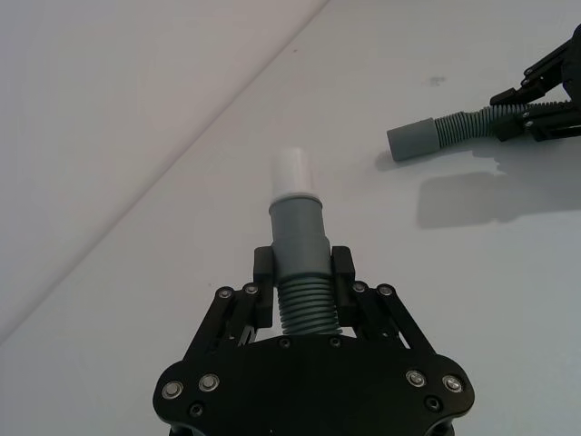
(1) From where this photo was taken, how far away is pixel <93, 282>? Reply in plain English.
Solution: Roughly 33.0 centimeters from the viewpoint.
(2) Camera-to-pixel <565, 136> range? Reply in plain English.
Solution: 22.7 centimeters, roughly.
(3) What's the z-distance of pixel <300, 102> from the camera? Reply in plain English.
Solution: Depth: 38.4 centimeters.
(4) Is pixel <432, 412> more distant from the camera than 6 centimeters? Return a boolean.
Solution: True
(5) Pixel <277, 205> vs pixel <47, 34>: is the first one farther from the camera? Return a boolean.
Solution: False
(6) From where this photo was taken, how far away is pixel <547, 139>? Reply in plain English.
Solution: Close to 23.3 centimeters.
